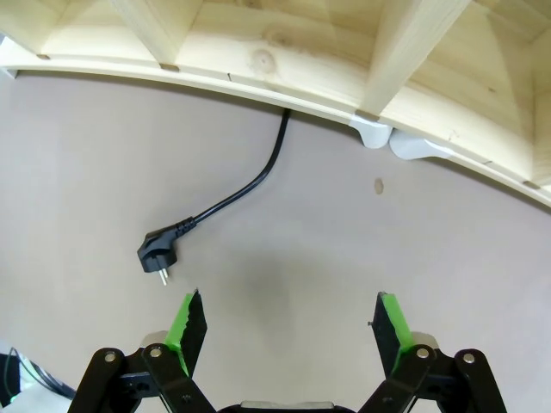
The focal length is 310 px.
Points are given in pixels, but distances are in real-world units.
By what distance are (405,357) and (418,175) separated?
0.856ft

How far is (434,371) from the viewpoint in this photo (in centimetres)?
8.2

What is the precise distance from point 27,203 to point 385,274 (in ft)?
1.471

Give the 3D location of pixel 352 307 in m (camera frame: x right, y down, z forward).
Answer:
(0.078, 0.095, 0.301)

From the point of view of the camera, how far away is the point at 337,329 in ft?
0.986

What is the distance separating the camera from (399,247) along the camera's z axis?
30.2cm

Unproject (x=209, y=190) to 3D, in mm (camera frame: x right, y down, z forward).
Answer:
(-68, -24, 313)

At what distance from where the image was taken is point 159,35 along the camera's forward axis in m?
0.208

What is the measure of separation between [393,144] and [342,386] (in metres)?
0.262

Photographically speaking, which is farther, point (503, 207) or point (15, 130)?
point (15, 130)

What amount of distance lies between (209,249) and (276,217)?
2.97 inches

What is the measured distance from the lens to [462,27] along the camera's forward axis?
0.781ft

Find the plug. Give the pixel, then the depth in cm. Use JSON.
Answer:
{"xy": [157, 253], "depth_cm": 28.1}

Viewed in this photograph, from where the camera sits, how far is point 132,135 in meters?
0.319

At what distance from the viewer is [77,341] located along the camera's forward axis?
0.310 metres

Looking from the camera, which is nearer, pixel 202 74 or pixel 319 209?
pixel 202 74

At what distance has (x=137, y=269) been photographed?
311 millimetres

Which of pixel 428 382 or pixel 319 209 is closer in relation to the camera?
pixel 428 382
